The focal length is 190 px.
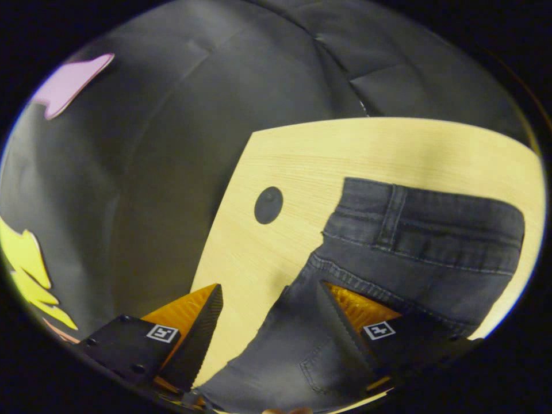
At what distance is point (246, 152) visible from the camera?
1.145ft

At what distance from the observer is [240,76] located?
0.28 meters

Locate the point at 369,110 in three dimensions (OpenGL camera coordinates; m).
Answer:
(0.352, 0.411, -0.534)

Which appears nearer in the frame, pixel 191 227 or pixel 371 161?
pixel 371 161

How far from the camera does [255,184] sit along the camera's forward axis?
28.9 centimetres

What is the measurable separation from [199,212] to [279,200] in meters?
0.18

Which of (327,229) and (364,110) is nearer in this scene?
(327,229)

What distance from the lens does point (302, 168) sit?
0.745 feet

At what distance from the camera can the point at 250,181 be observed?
301 mm

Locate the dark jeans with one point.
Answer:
(405, 253)

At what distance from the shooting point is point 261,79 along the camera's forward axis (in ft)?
0.98

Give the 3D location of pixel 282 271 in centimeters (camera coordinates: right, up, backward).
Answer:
(0.8, -8.2, -19.8)

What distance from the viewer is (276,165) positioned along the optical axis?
26.7cm

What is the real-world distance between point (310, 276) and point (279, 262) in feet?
0.17

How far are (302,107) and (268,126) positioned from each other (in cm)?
9.9

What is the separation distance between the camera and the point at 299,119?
37.1cm

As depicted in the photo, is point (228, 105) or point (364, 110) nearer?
point (228, 105)

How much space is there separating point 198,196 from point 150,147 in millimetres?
139

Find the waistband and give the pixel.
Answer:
[434, 227]
